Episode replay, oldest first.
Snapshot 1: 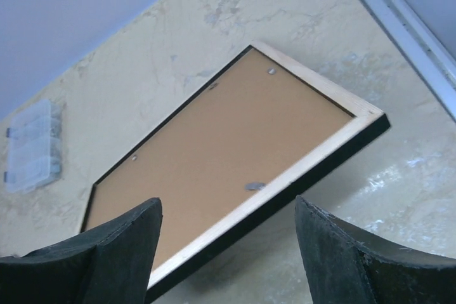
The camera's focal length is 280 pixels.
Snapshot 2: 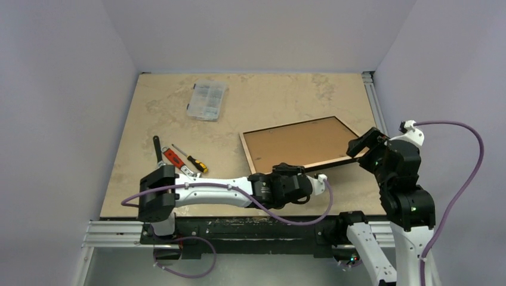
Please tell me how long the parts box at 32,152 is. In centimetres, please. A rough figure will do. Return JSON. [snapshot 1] {"value_cm": 21}
